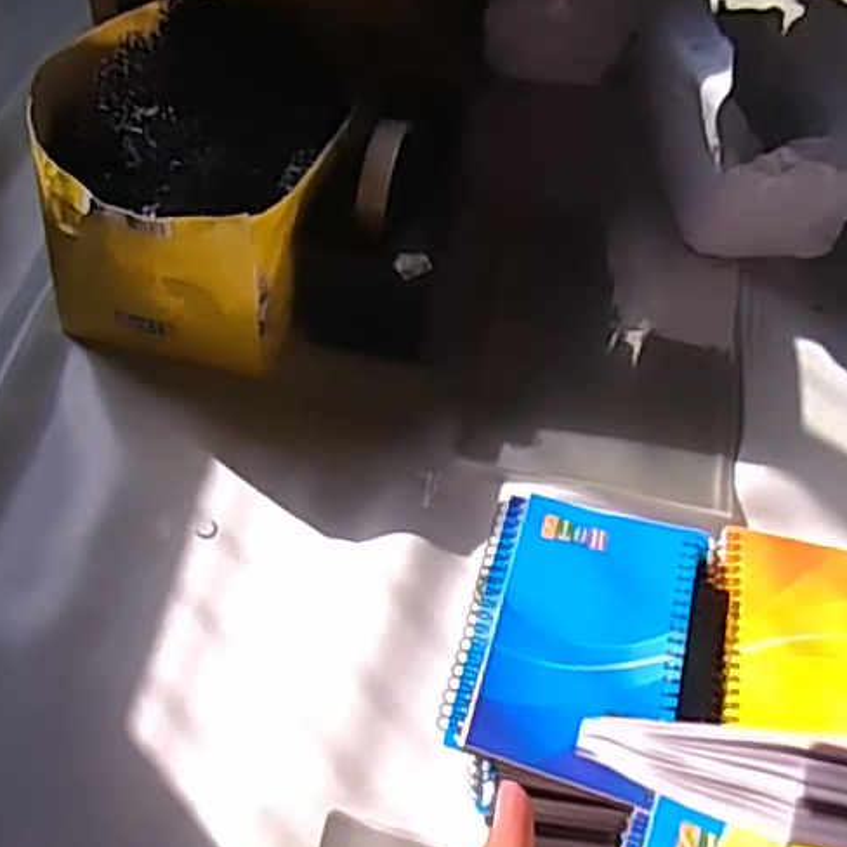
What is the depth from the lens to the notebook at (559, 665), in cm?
43.8
